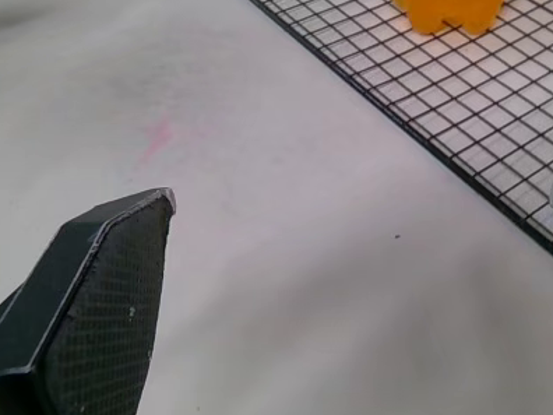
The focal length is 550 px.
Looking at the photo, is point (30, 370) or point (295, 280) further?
point (295, 280)

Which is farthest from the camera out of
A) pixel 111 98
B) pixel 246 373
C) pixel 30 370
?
pixel 111 98

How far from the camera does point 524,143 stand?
0.21 meters

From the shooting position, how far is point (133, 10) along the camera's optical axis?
0.935 feet

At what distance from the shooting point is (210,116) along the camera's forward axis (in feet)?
0.76

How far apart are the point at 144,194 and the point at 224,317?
0.280ft

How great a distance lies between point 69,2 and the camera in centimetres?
29.4

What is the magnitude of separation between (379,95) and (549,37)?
0.09 meters

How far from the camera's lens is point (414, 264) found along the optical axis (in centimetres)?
18.0

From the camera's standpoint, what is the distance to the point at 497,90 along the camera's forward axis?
0.23 metres

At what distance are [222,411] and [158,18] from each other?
0.20m

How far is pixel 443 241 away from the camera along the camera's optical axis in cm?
18.4

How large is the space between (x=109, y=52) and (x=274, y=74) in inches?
3.24

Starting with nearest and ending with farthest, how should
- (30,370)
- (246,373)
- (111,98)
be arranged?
1. (30,370)
2. (246,373)
3. (111,98)

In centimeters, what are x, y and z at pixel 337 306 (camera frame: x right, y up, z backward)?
(1.9, -3.1, -17.3)

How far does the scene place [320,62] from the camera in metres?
0.25

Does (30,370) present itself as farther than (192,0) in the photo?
No

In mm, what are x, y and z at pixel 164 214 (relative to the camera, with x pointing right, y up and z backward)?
(-20, -1, -101)

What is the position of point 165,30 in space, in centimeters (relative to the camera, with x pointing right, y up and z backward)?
(-5.5, 8.8, -27.3)

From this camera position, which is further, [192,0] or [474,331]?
[192,0]

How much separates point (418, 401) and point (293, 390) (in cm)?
3.5

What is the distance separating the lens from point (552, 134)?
0.690 feet

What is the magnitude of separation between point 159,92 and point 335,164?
0.09 m
